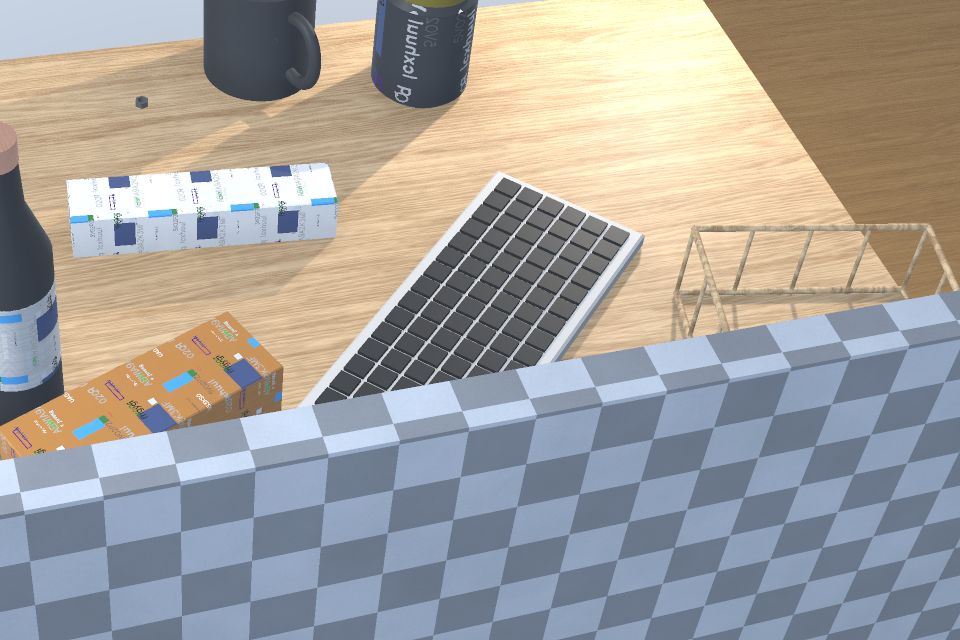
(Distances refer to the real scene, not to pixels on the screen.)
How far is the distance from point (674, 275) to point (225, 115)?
386 mm

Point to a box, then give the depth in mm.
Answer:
(201, 209), 1277 mm

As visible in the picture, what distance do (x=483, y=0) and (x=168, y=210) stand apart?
69.7 cm

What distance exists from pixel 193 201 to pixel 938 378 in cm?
77.3

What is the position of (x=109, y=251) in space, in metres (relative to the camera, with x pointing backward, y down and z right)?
(-1.282, -0.051, -0.273)

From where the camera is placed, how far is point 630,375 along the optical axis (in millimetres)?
567

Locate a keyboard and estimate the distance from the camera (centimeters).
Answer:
(488,295), 127.9 centimeters

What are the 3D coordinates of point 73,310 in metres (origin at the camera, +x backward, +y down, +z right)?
(-1.243, -0.007, -0.291)

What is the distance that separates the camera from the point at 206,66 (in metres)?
1.435

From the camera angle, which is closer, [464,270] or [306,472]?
[306,472]

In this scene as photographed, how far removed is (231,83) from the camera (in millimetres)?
1419

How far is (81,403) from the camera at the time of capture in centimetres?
106.9

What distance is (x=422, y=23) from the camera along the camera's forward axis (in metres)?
1.377

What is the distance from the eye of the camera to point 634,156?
4.709 feet

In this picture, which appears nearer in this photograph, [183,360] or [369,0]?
[183,360]

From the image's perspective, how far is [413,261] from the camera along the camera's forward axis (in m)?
1.319

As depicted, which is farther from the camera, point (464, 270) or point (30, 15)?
point (30, 15)

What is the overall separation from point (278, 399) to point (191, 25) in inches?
29.51

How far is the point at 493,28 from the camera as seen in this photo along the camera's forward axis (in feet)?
5.035
